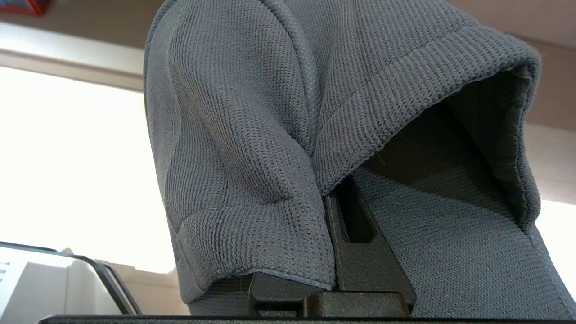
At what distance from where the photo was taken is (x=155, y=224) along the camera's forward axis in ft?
2.042

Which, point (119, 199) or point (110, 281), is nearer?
point (110, 281)

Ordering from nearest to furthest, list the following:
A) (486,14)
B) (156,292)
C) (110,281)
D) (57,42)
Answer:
(110,281)
(156,292)
(57,42)
(486,14)

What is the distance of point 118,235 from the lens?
1.972 ft

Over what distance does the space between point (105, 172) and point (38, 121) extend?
0.205 meters

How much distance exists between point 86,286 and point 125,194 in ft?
1.027

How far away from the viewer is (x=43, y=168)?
62.5cm

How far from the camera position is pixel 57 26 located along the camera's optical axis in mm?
680

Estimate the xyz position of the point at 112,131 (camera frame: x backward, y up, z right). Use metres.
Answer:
(-0.684, 0.072, -0.419)

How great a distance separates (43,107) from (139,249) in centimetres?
41.7

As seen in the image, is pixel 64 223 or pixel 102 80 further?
pixel 102 80

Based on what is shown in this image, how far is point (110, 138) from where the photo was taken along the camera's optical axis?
0.676 m

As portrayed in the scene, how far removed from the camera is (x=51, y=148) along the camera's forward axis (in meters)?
0.644

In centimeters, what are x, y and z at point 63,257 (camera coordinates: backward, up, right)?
(-36.6, -12.2, -28.8)

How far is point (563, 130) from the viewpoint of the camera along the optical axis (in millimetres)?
924

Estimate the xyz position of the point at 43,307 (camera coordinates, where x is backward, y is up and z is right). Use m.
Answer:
(-0.339, -0.172, -0.290)

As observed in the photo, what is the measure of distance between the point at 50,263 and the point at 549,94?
4.547ft

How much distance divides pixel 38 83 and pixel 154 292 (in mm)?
580

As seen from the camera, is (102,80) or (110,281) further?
(102,80)

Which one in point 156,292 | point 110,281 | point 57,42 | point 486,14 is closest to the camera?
point 110,281

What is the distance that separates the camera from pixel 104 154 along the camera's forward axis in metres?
0.660

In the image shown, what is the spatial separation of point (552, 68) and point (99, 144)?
1.463 metres

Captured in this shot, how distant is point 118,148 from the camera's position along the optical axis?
67.1 cm
